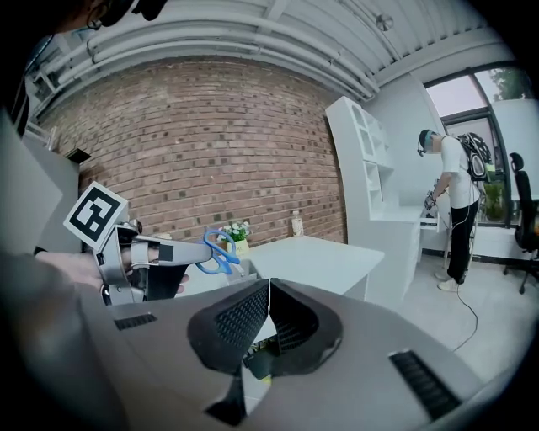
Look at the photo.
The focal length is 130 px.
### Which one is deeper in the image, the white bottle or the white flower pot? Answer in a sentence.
The farther one is the white bottle.

